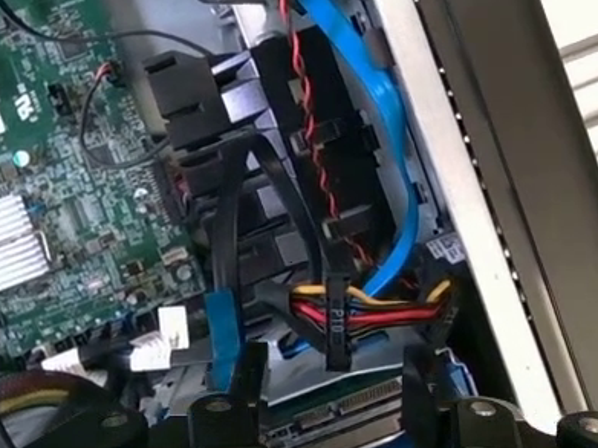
[INFO] distance camera to the spot at (265,190) (millimetres): 239
[INFO] distance camera to the disk at pixel (329,424) (millimetres): 190
[INFO] distance camera to the spot at (283,170) (millimetres): 236
[INFO] distance camera to the spot at (43,164) (millimetres): 310
[INFO] distance camera to the spot at (230,152) (millimetres): 239
[INFO] distance camera to the spot at (424,26) (millimetres): 166
[INFO] distance camera to the spot at (123,58) (millimetres): 309
